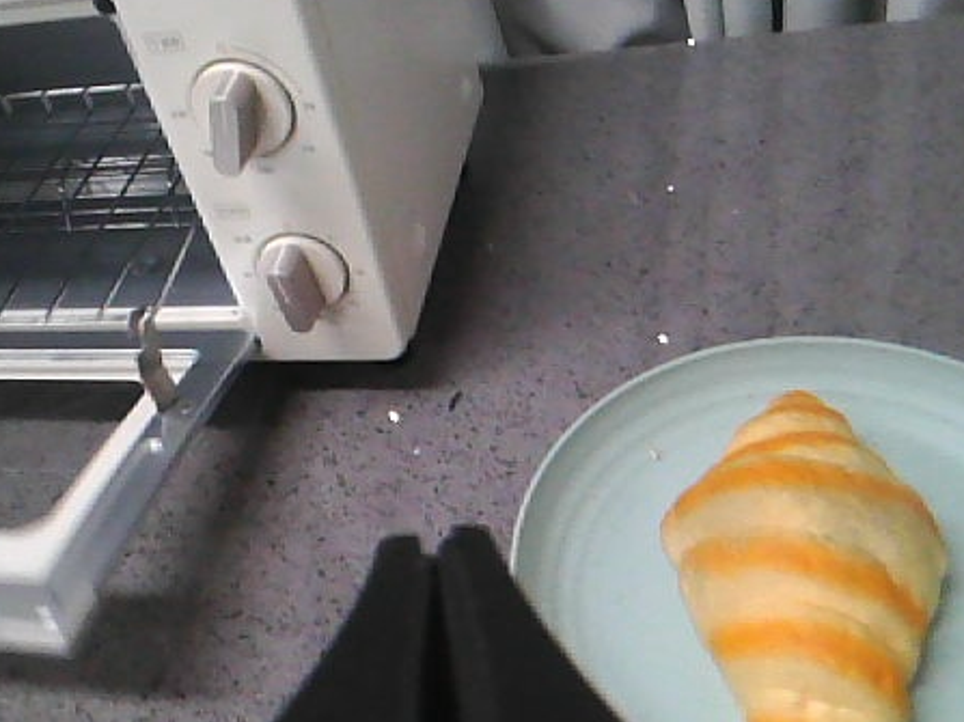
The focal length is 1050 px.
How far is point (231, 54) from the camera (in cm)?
35.1
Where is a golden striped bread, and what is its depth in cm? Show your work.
Position in the image: (809, 557)
Edge pixels: (718, 665), (945, 564)
Apparent span = √((945 − 718)² + (665 − 564)²) = 248 px
True span ≈ 7.6 cm
Depth = focal length × true span ÷ apparent span = 1050 × 7.6 ÷ 248 = 32.2 cm
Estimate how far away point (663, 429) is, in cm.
40.6
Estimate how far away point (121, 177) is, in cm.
57.0
